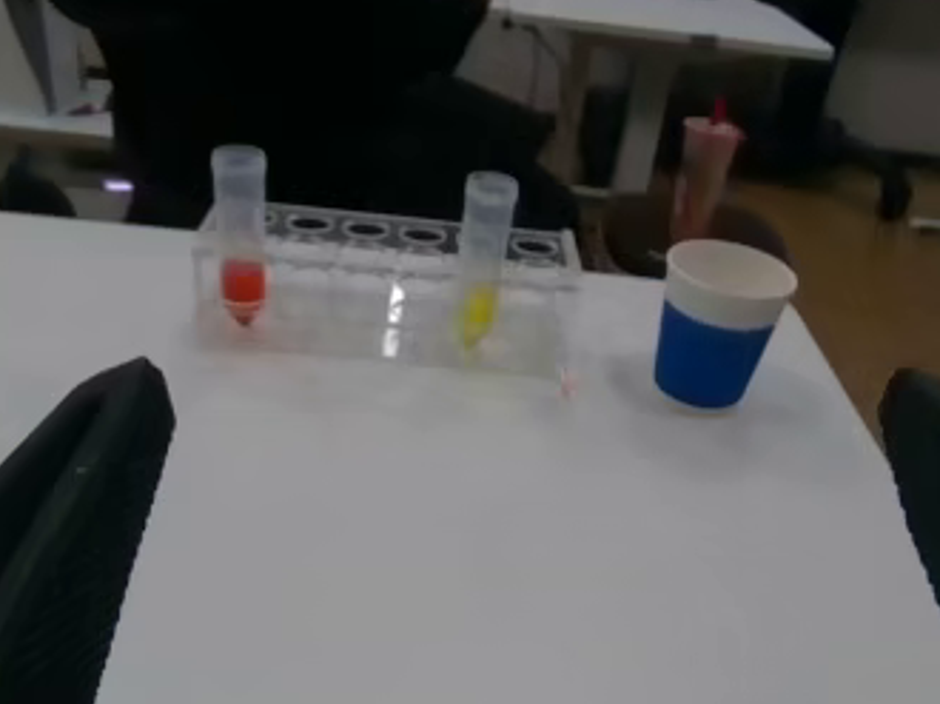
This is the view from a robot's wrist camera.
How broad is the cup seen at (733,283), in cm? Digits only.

6.3

